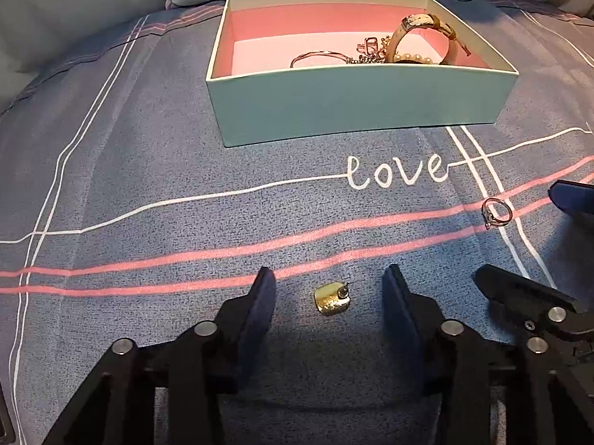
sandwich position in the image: no sandwich in view
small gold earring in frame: yes
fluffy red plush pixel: fluffy red plush not visible
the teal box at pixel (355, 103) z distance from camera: 0.164 m
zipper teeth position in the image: no zipper teeth in this image
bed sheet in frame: yes
